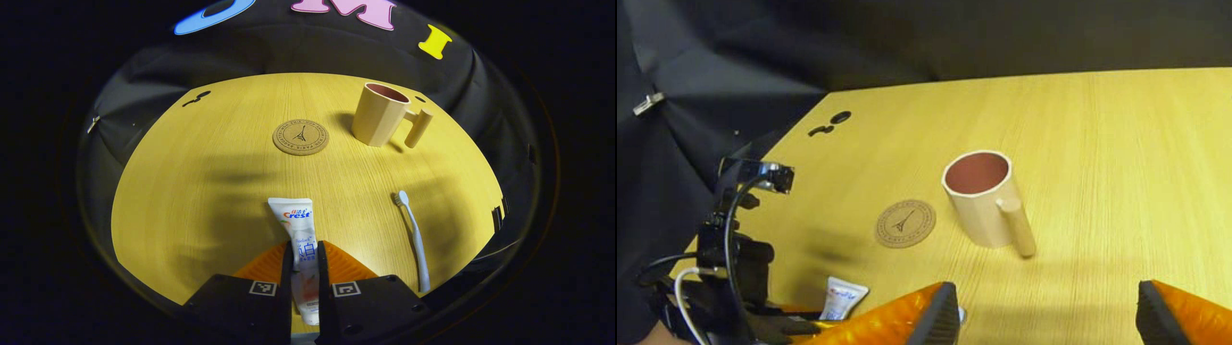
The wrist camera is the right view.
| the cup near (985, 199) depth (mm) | 349 |
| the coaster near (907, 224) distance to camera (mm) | 484 |
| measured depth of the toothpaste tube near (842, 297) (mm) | 413 |
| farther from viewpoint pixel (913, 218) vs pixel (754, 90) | pixel (754, 90) |
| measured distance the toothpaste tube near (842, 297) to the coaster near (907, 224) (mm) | 142 |
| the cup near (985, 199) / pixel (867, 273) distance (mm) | 192 |
